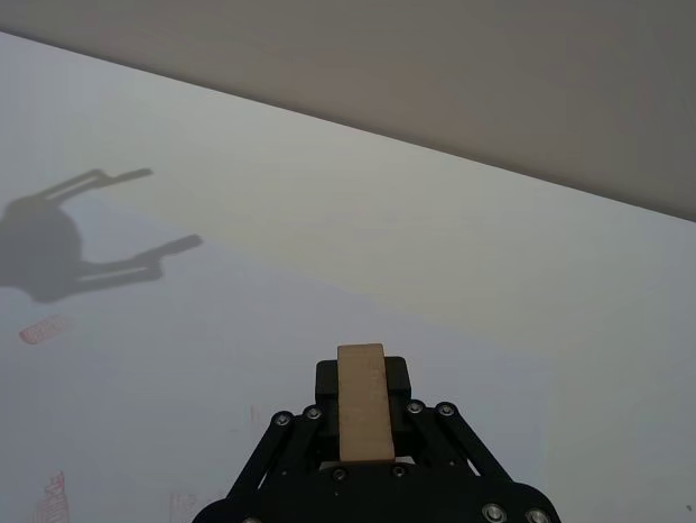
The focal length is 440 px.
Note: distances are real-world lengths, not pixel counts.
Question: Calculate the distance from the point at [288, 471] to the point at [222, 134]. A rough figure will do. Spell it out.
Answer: two hundred eighty-eight millimetres

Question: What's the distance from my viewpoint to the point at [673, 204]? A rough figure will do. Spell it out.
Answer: three hundred twenty-seven millimetres

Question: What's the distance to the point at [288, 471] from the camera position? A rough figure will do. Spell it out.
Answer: one hundred seventeen millimetres

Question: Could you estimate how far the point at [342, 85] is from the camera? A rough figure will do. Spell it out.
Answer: three hundred seventy-three millimetres

